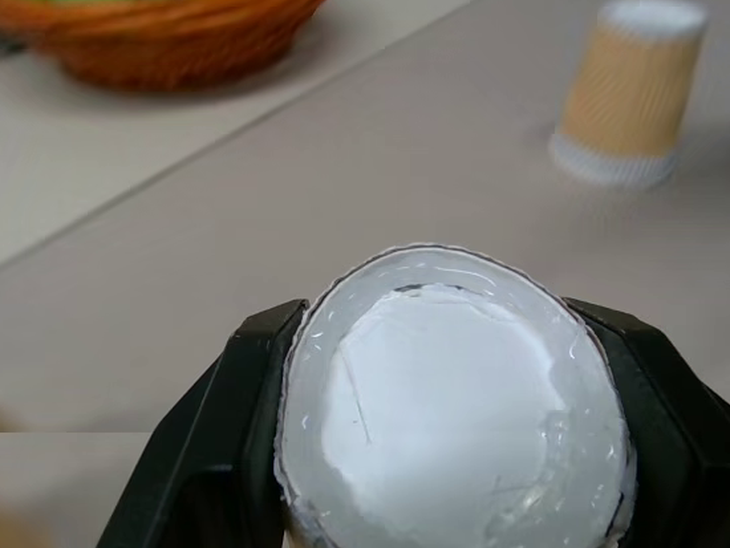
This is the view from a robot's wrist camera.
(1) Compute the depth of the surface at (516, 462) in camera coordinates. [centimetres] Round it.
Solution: 6 centimetres
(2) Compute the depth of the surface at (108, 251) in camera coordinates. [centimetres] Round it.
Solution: 26 centimetres
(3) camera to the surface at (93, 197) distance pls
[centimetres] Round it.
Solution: 29 centimetres
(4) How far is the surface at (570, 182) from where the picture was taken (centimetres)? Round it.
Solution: 29 centimetres
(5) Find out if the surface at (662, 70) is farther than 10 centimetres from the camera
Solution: Yes
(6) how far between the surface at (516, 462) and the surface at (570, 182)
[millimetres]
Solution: 254 millimetres
